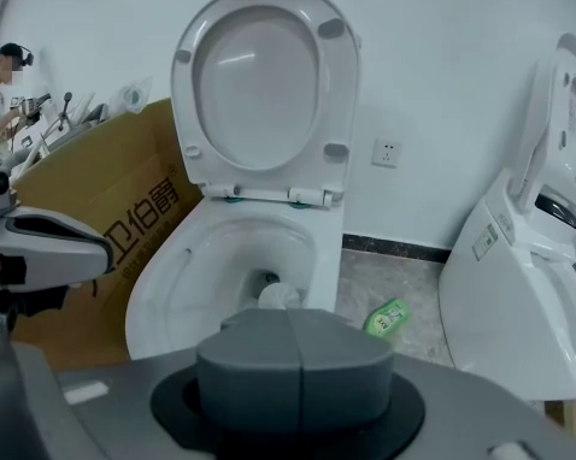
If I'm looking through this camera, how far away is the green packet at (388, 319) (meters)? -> The green packet at (388, 319) sits 0.526 meters from the camera.
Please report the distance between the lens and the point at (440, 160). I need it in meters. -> The point at (440, 160) sits 0.468 meters from the camera.
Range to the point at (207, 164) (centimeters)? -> Looking through the camera, the point at (207, 164) is about 38.3 centimeters away.
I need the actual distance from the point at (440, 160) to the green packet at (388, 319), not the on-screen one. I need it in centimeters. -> The distance from the point at (440, 160) to the green packet at (388, 319) is 55.8 centimeters.
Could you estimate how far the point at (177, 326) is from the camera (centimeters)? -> The point at (177, 326) lies at roughly 29.7 centimeters from the camera.
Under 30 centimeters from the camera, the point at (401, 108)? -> No.
